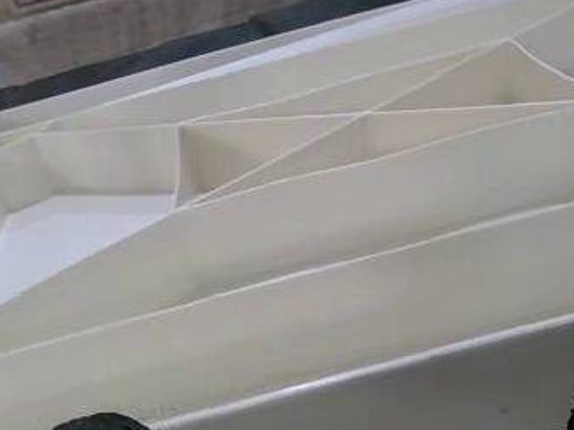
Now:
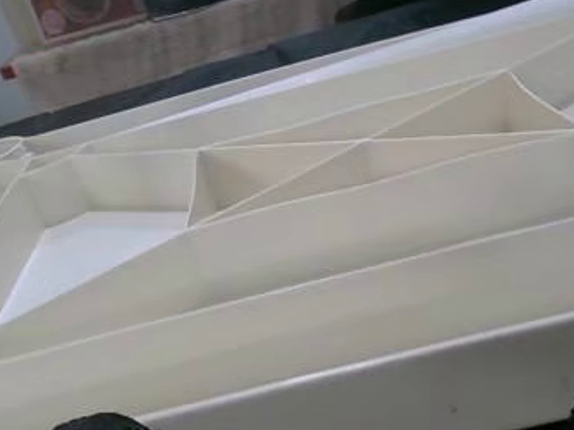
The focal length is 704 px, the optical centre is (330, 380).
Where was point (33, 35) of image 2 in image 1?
[3, 4]
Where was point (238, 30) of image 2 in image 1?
[218, 1]
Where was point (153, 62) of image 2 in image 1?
[130, 35]
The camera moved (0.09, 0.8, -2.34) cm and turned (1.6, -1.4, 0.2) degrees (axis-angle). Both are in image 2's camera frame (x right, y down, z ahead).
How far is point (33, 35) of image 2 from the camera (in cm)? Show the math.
Same point in image 1: (3, 4)
Lens distortion: small
Corrected for the turn = (3, 4) rotated by (-1.6, 1.4, -0.2) degrees = (27, 34)
Disparity in x = 27 - 33 = -6 px, too small to triangulate
Depth by eye ~ 101.4 cm
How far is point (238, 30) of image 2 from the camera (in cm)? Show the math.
Same point in image 1: (218, 1)
Lens distortion: small
Corrected for the turn = (218, 1) rotated by (-1.6, 1.4, -0.2) degrees = (236, 28)
Disparity in x = 236 - 238 = -2 px, too small to triangulate
Depth by eye ~ 102.3 cm
